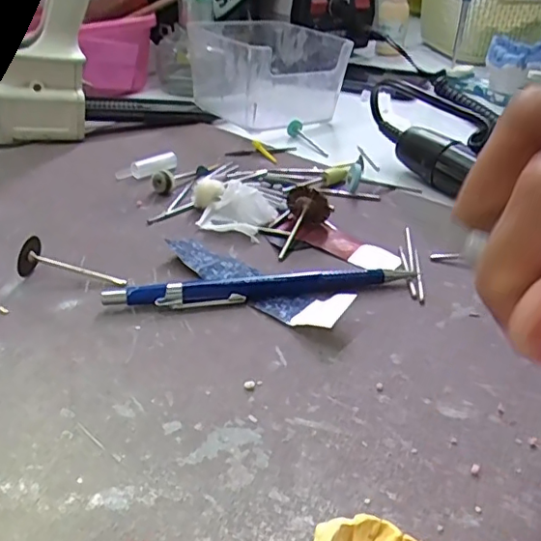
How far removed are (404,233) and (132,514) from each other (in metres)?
0.198

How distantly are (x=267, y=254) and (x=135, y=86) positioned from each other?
313mm

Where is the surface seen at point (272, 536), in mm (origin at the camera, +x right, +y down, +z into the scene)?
(1, 73, 156)

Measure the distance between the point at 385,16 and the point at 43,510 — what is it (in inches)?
25.74

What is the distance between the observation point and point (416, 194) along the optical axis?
1.108ft

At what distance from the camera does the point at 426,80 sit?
0.525 meters

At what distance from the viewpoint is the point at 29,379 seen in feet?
0.666

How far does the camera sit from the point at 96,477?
0.170 m

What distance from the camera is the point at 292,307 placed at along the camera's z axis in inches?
9.51

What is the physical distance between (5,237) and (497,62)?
42.6 centimetres

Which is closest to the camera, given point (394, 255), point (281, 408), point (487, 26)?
point (281, 408)

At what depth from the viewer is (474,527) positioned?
0.160m

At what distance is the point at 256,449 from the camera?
180 mm

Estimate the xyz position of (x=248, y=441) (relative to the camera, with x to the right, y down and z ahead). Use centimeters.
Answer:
(-0.7, 5.5, 18.3)

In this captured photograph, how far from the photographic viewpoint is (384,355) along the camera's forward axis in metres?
0.219

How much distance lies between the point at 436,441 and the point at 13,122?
33.3 centimetres

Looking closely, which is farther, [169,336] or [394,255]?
[394,255]

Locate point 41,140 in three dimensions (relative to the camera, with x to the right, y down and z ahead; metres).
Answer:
(-0.159, -0.090, 0.394)

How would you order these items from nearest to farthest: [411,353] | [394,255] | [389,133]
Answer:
[411,353], [394,255], [389,133]

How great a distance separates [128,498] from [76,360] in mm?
66

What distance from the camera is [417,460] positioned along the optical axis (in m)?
0.178
